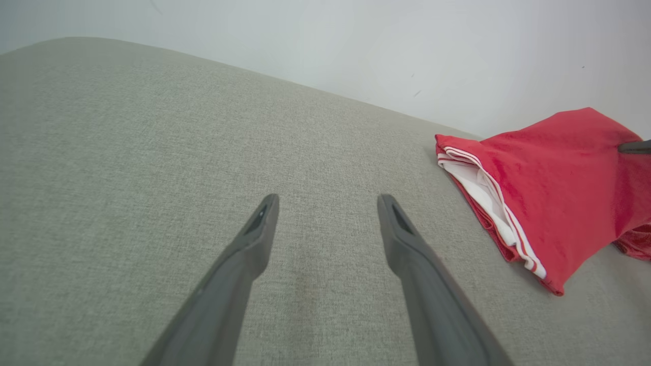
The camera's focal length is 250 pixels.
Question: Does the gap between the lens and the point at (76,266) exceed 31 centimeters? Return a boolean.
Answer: False

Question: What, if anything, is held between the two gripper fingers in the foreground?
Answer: Nothing; they are empty.

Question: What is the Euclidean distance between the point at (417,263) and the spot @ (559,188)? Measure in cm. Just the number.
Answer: 28.5

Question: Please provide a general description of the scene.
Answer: Two dark gripper fingers extend from the bottom of the view over a broad grey surface. A folded piece of fabric in red and white lies at the right side, with part of a dark object visible against it at the edge of the view. A pale, plain wall fills the background.

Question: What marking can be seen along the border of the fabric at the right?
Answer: White and red stripes run along the border of the fabric.

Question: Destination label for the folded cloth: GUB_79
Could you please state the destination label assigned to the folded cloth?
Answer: The destination label for the folded cloth is GUB_79.

